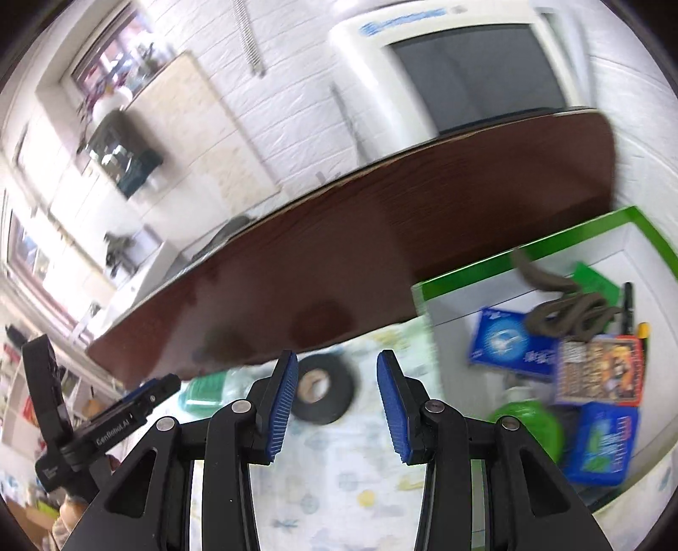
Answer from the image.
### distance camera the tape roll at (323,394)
0.242 meters

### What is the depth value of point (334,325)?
0.246 meters

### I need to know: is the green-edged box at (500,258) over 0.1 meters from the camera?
Yes

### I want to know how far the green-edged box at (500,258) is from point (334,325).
0.161 meters

